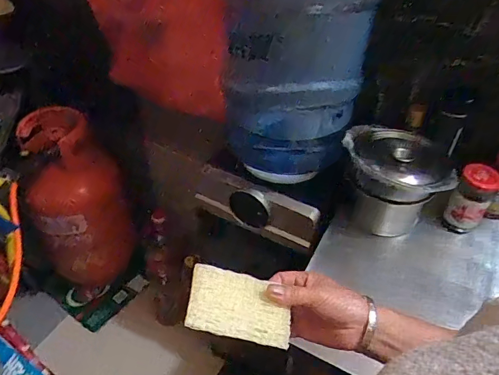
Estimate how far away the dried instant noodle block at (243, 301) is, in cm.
41.3
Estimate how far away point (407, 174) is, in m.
0.67
